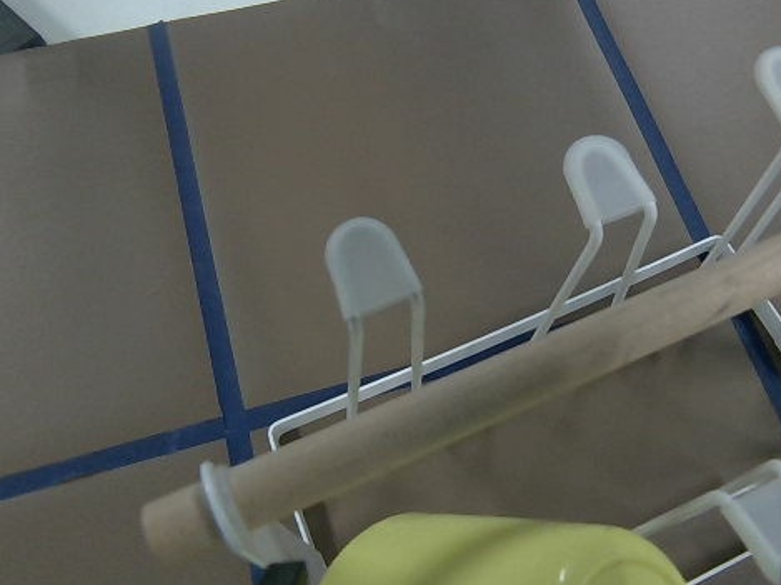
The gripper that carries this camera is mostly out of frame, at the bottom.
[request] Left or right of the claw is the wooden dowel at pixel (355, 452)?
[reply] left
